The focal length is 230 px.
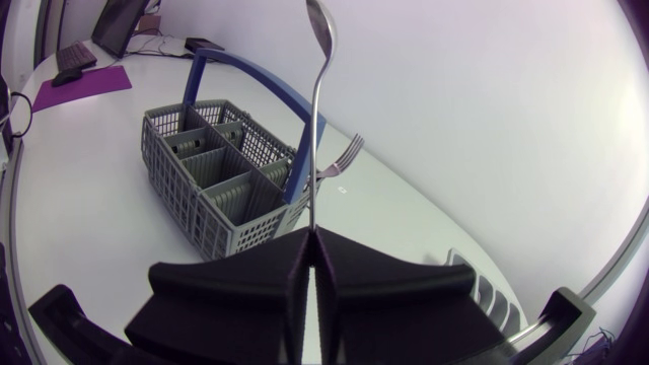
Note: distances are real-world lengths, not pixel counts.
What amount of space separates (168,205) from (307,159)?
20.2 cm

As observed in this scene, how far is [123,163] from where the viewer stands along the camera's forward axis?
294 mm

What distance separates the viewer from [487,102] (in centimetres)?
49.1

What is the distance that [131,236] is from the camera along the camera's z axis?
0.721ft

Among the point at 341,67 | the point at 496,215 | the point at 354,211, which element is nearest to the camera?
the point at 354,211

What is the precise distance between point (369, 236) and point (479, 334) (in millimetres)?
406

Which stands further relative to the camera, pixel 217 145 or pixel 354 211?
pixel 354 211

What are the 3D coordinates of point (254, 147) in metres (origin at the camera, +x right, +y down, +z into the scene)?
(-0.094, -0.036, 0.345)

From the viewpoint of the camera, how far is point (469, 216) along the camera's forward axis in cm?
59.4

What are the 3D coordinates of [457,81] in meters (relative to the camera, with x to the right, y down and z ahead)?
(0.402, -0.252, 0.526)

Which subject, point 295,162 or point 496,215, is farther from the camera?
point 496,215

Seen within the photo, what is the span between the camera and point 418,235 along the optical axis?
477 millimetres

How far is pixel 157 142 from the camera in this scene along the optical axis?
21.7 cm

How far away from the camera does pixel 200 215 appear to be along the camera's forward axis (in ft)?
0.661

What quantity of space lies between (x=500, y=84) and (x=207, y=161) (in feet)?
2.319

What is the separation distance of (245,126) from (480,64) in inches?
24.56

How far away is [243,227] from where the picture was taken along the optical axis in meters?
0.183

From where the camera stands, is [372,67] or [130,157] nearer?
[130,157]

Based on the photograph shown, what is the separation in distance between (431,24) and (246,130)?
601 mm

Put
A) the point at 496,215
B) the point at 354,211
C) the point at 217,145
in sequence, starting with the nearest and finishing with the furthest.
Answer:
the point at 217,145
the point at 354,211
the point at 496,215

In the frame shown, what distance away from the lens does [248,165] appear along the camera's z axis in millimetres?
253

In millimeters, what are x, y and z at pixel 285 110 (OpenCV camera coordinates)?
(-97, -199, 731)

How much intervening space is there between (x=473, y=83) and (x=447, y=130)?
0.161 meters
